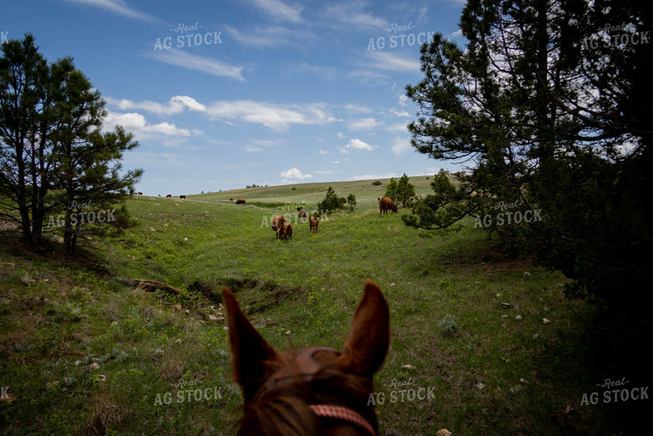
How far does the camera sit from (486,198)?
10.5 meters

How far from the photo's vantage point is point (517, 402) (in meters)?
4.64

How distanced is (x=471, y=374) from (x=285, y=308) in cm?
584

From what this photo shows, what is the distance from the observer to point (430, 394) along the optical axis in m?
5.11

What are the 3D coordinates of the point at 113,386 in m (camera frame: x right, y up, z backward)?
(-3.70, -2.93, -4.85)

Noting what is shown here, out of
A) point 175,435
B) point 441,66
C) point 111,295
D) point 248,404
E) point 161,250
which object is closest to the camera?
point 248,404

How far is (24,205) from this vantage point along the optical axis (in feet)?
33.8

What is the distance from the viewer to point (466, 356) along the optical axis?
20.0 feet

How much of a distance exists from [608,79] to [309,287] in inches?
374

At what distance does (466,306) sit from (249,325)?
870 centimetres

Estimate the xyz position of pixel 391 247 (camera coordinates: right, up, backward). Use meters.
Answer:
(3.73, -1.69, -16.20)

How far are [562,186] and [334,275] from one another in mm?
8806

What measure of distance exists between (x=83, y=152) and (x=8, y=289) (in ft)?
19.2

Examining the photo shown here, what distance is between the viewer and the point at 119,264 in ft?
41.6

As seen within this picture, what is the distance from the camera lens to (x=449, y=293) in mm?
9481

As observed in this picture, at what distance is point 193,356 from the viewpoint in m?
6.28

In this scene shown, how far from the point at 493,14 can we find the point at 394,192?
24530 millimetres

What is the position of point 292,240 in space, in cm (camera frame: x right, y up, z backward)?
(-251, -166, -2014)

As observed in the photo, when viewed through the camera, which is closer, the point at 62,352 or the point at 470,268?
the point at 62,352

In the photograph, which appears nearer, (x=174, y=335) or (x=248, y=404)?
(x=248, y=404)

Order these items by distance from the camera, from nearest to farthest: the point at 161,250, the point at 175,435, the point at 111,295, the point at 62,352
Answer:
the point at 175,435 → the point at 62,352 → the point at 111,295 → the point at 161,250

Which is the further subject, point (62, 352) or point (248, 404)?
point (62, 352)

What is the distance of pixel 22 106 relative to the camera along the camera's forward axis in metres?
9.93
